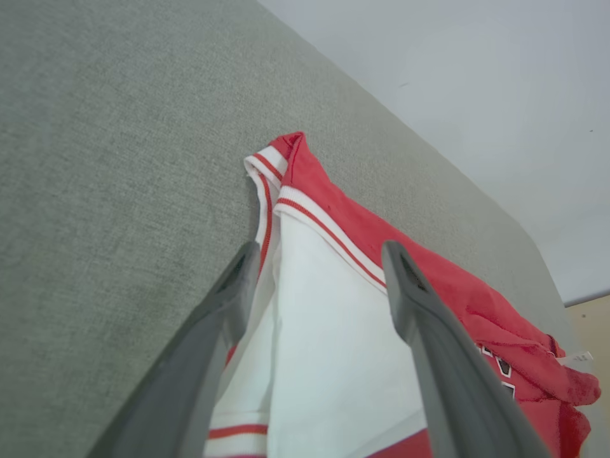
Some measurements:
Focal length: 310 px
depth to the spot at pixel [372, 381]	0.16 m
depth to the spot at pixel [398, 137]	0.36 m
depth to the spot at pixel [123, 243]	0.13 m
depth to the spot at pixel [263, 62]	0.24 m
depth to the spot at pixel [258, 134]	0.20 m
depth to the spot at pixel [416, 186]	0.32 m
